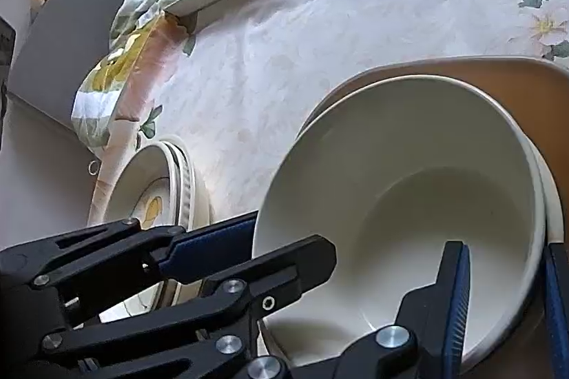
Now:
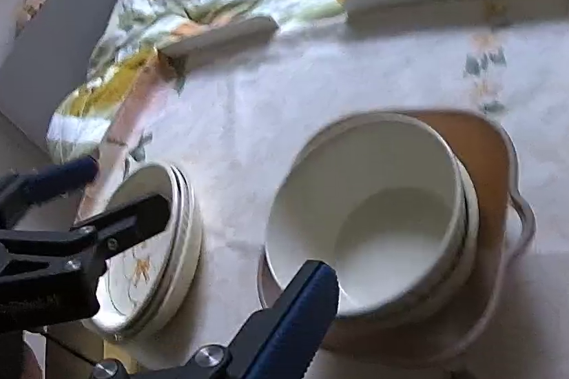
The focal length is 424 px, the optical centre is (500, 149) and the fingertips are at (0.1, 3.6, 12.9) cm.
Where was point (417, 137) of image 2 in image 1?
[464, 102]
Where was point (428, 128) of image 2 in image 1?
[478, 91]
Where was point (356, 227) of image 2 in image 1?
[384, 224]
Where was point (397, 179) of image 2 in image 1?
[439, 158]
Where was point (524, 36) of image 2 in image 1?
out of view
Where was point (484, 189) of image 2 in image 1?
[565, 183]
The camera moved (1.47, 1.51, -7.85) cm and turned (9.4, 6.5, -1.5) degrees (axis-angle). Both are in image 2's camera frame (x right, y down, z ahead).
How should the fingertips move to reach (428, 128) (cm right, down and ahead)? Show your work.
Same point in image 1: (478, 91)
Lens distortion: small
With the camera's turn undone = (478, 91) rotated by (-9.4, -6.5, 1.5) degrees = (430, 160)
Parallax in y = 160 - 128 = 32 px
Pixels from centre = 160 - 149 = 11 px
Depth = (focal length · move down - pixels from centre · move ahead) / parallax = (424 · 1.51 - 11 · (-7.85)) / 32 = (640.24 - (-86.35)) / 32 = 726.59 / 32 = 22.7 cm
Right of the camera = (x - centre x) · depth / focal length = (428 - 500) · 22.7 / 424 = -3.9 cm
Down from the camera = (y - centre y) · depth / focal length = (128 - 149) · 22.7 / 424 = -1.1 cm
From the fingertips = (right, down, depth) - fingertips = (-3.9, -1.1, 22.7) - (0.1, 3.6, 12.9) = (-4.0, -4.7, 9.8) cm
Between the fingers? no
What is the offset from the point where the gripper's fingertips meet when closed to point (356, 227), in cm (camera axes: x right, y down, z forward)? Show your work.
Same point in image 1: (384, 224)
Lens distortion: small
With the camera's turn undone = (384, 224) rotated by (-9.4, -6.5, 1.5) degrees = (321, 299)
Parallax in y = 299 - 227 = 72 px
Pixels from centre = 299 - 149 = 150 px
Depth = (focal length · move down - pixels from centre · move ahead) / parallax = (424 · 1.51 - 150 · (-7.85)) / 72 = (640.24 - (-1177.5)) / 72 = 1817.74 / 72 = 25.2 cm
Right of the camera ≈ -9.1 cm
Down from the camera ≈ 4.9 cm
From the fingertips = (right, down, depth) - fingertips = (-9.1, 4.9, 25.2) - (0.1, 3.6, 12.9) = (-9.2, 1.3, 12.3) cm
Between the fingers? no
